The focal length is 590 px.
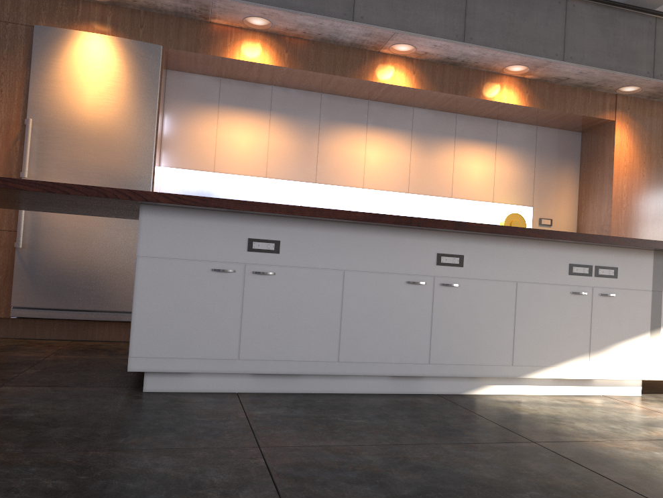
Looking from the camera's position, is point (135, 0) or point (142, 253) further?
point (135, 0)

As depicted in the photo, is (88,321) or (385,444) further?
(88,321)

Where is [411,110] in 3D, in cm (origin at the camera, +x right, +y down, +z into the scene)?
(82, -142, 611)

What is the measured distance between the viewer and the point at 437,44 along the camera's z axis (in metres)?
5.19

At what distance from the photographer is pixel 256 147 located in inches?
225

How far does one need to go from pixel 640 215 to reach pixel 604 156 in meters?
0.72

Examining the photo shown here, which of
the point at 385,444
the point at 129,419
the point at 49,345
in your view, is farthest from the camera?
the point at 49,345

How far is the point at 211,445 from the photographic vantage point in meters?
2.08

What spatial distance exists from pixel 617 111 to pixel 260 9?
12.4 feet

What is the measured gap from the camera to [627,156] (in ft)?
19.9

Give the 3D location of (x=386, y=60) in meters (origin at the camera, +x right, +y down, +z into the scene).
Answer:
(0.51, -1.73, 5.48)

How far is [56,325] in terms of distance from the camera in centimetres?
481

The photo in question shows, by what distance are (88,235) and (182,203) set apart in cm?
228

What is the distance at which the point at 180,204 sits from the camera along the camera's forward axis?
112 inches

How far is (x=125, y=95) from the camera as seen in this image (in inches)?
192

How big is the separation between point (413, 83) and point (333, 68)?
78 centimetres

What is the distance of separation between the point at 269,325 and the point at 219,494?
4.74ft

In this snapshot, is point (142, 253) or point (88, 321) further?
point (88, 321)

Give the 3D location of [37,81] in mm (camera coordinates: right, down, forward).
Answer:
(-2281, -1296, 4754)

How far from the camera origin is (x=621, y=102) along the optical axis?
6071mm

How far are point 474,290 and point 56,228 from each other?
3.28m

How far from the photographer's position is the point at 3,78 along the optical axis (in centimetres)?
474

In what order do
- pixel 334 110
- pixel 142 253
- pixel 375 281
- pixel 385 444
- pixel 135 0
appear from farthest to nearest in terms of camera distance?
pixel 334 110
pixel 135 0
pixel 375 281
pixel 142 253
pixel 385 444
